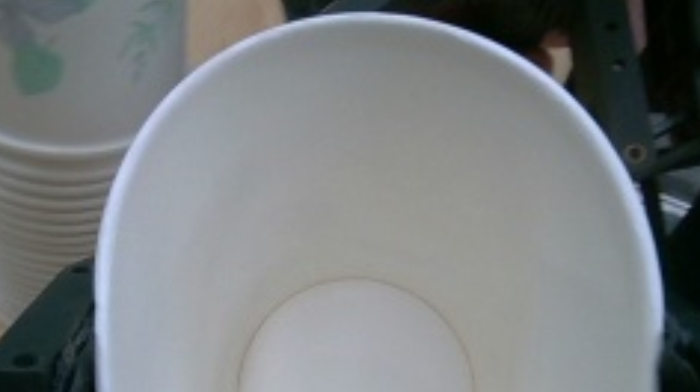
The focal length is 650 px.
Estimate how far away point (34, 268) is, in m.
0.21
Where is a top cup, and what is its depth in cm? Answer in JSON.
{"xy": [54, 1], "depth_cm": 13.7}
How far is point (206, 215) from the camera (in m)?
0.09
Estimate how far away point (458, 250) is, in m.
0.10
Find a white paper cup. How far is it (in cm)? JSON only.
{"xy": [381, 304], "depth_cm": 12.9}
